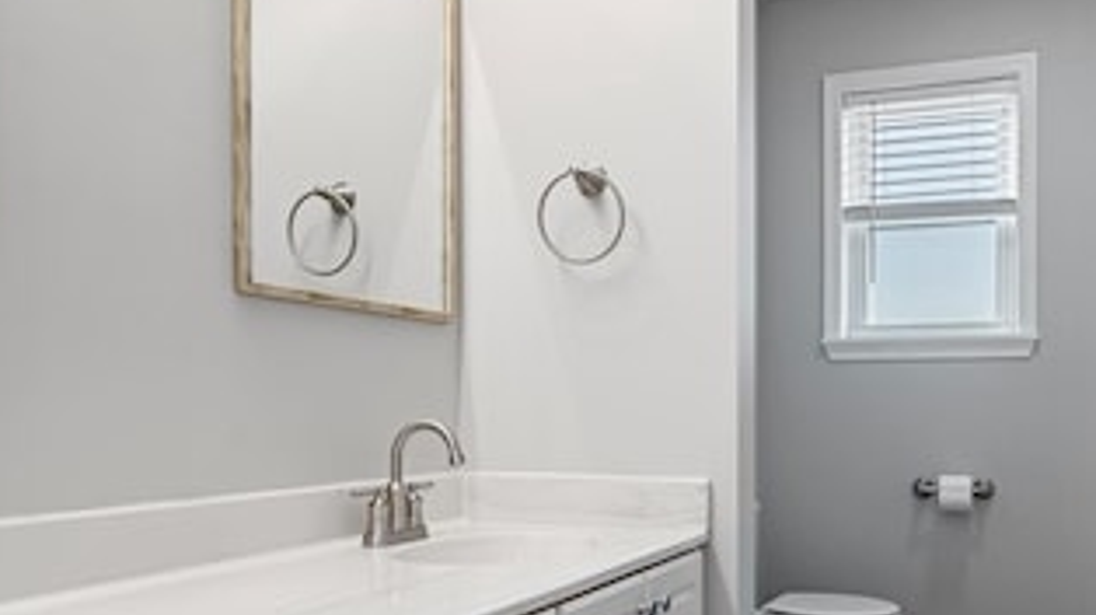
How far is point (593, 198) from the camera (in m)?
2.107
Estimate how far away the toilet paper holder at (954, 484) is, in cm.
349.0
